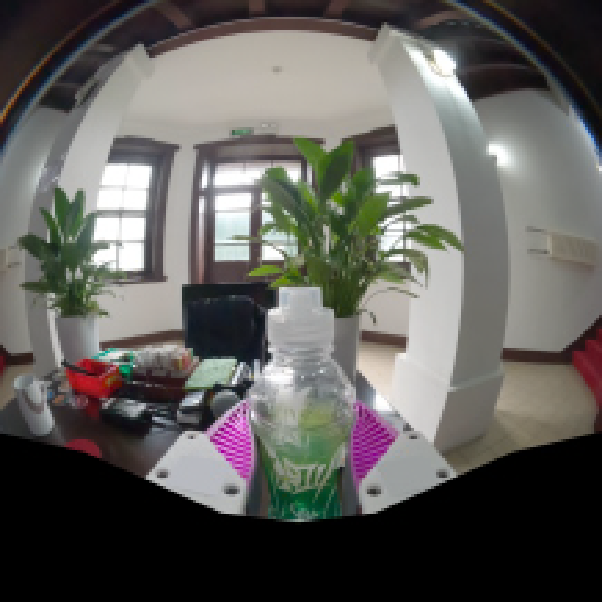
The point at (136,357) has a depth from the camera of 17 inches.
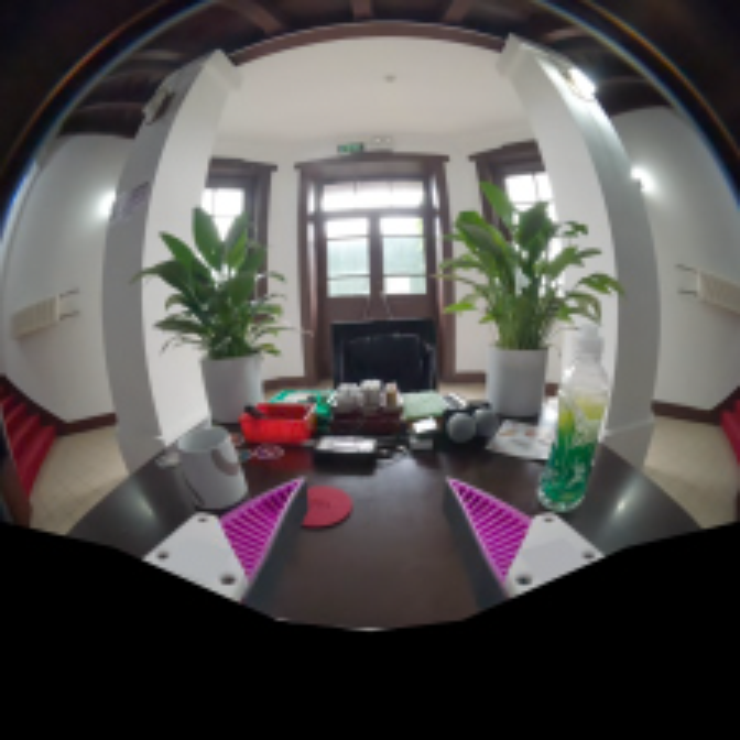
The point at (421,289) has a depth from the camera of 142 inches.
